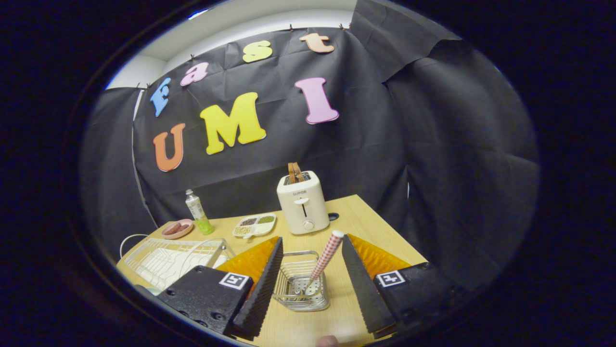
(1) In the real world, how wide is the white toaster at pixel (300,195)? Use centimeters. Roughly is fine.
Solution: Looks like 12 cm.
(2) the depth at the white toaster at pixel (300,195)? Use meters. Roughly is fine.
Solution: It's 0.39 m away.
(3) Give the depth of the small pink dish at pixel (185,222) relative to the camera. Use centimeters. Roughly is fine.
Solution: Depth: 57 cm.
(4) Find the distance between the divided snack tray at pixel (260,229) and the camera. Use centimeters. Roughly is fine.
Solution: About 48 cm.
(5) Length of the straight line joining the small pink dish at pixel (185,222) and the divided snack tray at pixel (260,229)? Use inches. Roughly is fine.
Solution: About 20 in apart.
